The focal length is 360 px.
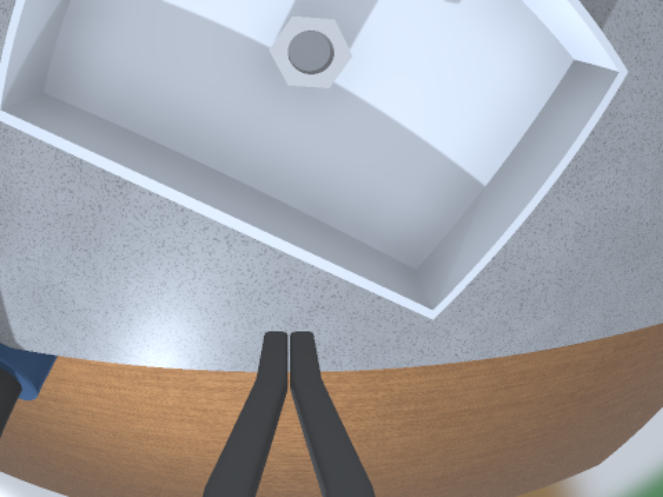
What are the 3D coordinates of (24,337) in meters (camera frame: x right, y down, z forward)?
(-0.301, 0.091, 0.252)

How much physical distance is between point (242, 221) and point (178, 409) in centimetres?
171.3

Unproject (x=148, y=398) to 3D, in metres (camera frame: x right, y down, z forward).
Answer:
(-0.861, 0.728, 1.448)

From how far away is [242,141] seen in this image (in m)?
0.18

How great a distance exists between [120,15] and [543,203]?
0.918 ft

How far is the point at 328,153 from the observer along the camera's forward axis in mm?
186

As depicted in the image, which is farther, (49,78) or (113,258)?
(113,258)

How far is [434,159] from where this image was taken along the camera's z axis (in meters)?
0.19

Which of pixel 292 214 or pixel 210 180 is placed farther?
pixel 292 214

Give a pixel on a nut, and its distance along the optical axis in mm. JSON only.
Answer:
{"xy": [316, 78], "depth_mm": 147}

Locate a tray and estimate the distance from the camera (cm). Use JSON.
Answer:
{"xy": [337, 159], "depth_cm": 18.8}

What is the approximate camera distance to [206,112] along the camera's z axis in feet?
0.54

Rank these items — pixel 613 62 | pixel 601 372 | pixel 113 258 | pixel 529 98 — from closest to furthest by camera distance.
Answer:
pixel 613 62 < pixel 529 98 < pixel 113 258 < pixel 601 372

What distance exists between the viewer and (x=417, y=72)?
0.17 m

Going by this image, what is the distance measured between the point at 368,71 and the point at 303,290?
5.73 inches

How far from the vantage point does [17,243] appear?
0.20 m

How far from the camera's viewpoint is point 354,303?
252mm

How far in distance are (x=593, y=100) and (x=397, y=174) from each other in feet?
0.40

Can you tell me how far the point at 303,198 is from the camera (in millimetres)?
199
